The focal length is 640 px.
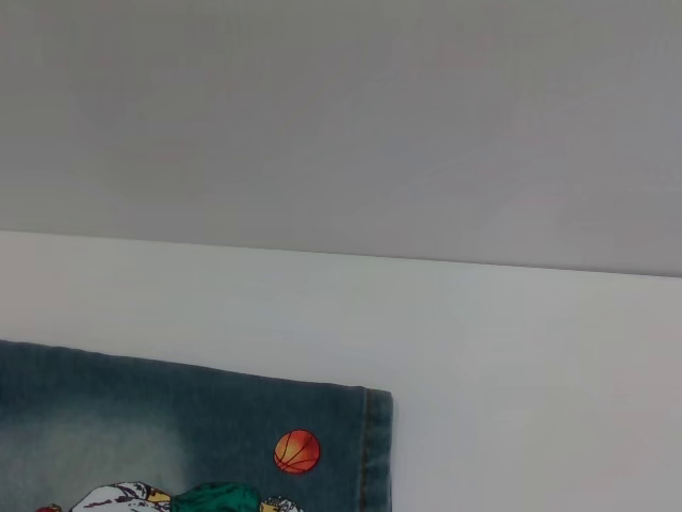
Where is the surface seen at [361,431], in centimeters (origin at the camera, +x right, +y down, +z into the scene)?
(0.8, 10.3, 38.1)

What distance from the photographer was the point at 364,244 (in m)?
0.498

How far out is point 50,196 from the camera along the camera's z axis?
508 mm

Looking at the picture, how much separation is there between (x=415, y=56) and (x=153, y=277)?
0.861ft

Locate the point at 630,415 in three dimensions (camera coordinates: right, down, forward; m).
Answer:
(0.168, 0.094, 0.389)

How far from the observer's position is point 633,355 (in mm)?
420

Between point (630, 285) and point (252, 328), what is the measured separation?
10.66 inches

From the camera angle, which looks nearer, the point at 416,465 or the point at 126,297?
the point at 416,465

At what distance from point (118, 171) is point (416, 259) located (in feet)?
0.758

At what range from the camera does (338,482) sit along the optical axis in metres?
0.360

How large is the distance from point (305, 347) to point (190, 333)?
8.3cm

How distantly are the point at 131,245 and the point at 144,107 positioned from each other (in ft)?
0.468

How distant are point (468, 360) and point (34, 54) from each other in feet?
1.103

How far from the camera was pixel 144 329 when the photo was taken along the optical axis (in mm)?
457

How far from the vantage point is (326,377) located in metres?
0.418

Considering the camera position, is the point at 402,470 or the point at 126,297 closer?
the point at 402,470

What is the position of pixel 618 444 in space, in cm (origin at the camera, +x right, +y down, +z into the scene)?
(15.6, 10.8, 37.5)

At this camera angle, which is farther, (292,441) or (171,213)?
(171,213)

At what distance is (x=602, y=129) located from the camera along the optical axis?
0.388m

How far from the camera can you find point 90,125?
445 millimetres

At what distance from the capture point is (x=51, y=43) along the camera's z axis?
39.9 centimetres
